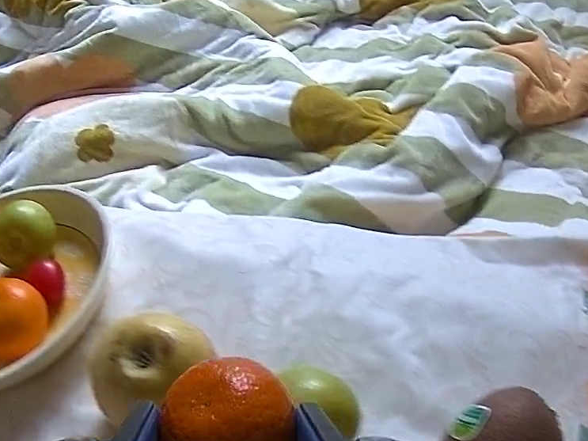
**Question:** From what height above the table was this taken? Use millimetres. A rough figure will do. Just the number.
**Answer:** 281

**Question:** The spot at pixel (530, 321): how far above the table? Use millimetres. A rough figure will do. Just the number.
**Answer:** 0

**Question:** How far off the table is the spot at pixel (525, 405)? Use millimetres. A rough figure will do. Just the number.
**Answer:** 36

